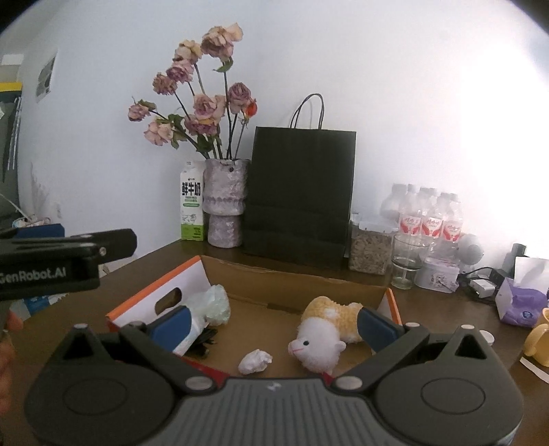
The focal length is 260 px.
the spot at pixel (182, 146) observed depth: 78.0 centimetres
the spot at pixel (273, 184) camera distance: 60.7 centimetres
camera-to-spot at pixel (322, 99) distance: 57.1 centimetres
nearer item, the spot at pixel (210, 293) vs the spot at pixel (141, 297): the spot at pixel (141, 297)
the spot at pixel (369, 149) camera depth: 60.9 centimetres
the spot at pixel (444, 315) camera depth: 41.9 centimetres
